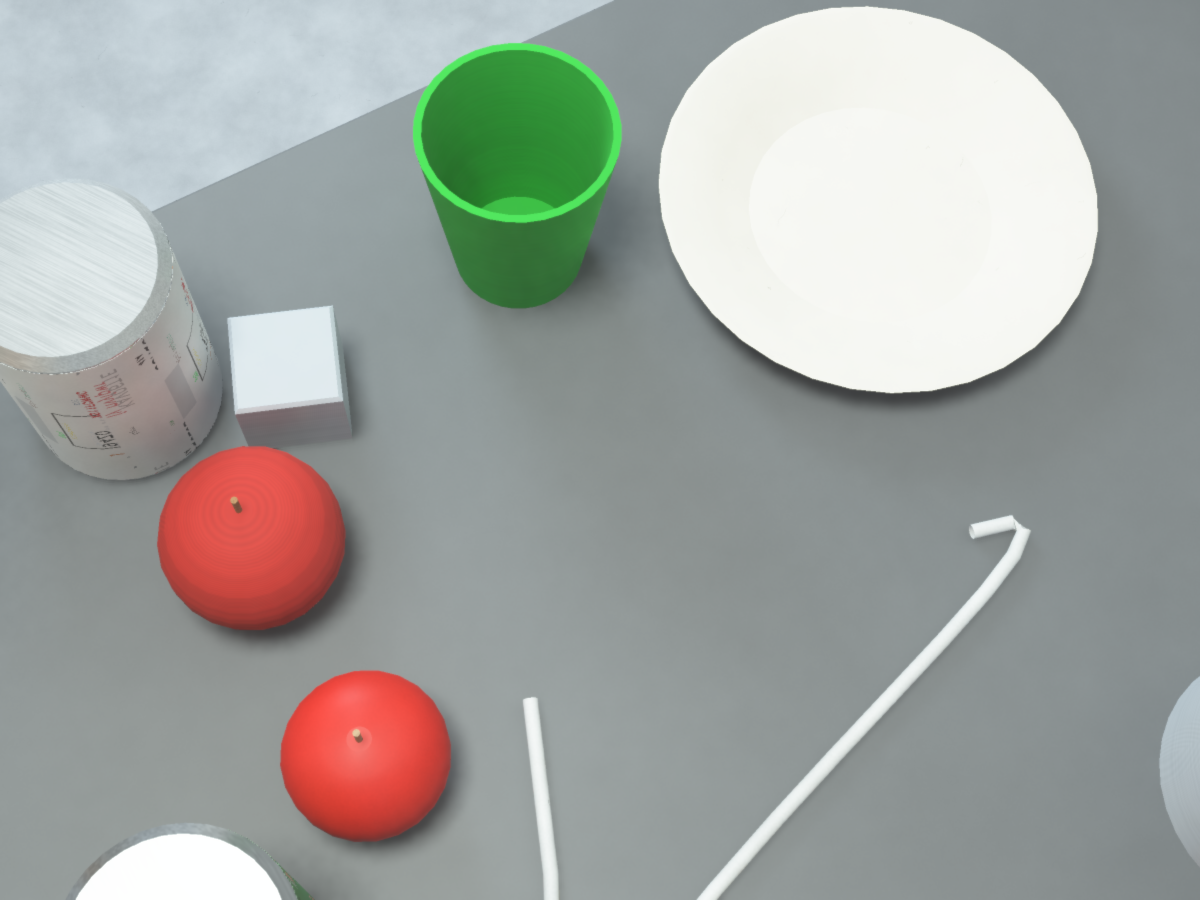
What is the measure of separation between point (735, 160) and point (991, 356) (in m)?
0.137

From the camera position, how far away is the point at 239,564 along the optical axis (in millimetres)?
578

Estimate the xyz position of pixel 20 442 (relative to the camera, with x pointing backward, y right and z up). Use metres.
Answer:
(-0.653, -0.228, 0.003)

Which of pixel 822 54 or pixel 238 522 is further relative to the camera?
pixel 822 54

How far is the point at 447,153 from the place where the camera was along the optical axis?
0.645 meters

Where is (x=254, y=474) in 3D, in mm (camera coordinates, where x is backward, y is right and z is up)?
(-588, -122, -9)

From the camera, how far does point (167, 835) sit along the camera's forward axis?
49.3cm

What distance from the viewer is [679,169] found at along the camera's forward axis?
688 mm

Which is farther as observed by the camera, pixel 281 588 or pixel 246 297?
pixel 246 297

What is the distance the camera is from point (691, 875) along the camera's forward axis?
1.976 ft

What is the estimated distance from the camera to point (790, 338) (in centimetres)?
66.6

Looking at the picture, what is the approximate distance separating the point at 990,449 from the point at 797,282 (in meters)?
0.104

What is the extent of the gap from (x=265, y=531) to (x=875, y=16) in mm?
348

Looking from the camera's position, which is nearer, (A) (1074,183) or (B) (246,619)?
(B) (246,619)

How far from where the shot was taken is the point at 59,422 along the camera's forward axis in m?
0.592

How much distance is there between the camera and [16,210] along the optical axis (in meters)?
0.567

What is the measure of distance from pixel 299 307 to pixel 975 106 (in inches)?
11.82
